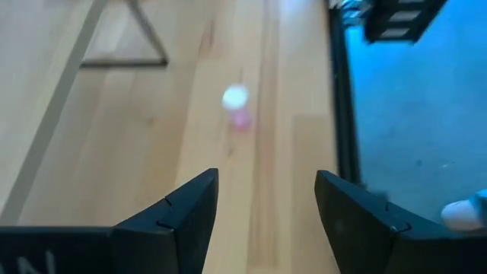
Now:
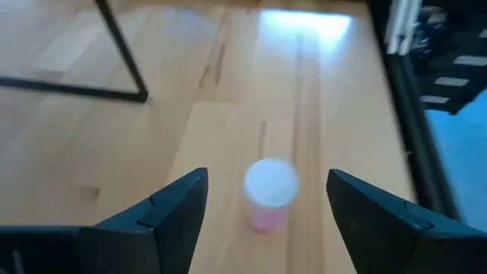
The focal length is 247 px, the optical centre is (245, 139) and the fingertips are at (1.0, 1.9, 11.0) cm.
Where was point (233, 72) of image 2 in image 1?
[221, 34]
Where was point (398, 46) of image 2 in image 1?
[336, 1]
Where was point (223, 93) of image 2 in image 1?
[215, 52]
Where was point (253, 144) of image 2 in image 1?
[235, 84]
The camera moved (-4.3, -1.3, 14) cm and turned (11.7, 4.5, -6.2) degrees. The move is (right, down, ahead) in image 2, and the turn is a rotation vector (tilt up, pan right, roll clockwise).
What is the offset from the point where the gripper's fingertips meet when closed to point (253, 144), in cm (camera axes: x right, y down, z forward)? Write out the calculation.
Same point in image 1: (235, 84)
Lens distortion: small
With the camera's turn undone = (235, 84) rotated by (-11.7, -4.5, 6.2) degrees = (219, 133)
Shift in x = 219 - 253 = -34 px
Pixels from centre = 219 - 245 = -26 px
Depth = (focal length * move right - pixels from centre * move ahead) / shift = (247 * (-4.3) - (-26) * 14) / (-34) = (-1062.1 - (-364)) / (-34) = -698.1 / (-34) = 20.5 cm
Right of the camera = (x - centre x) * depth / focal length = (253 - 245) * 20.5 / 247 = 0.7 cm
Down from the camera = (y - centre y) * depth / focal length = (144 - 139) * 20.5 / 247 = 0.4 cm
Offset = (right, down, depth) - fingertips = (0.7, 0.4, 20.5) - (1.0, 1.9, 11.0) = (-0.3, -1.5, 9.5) cm
Between the fingers? no
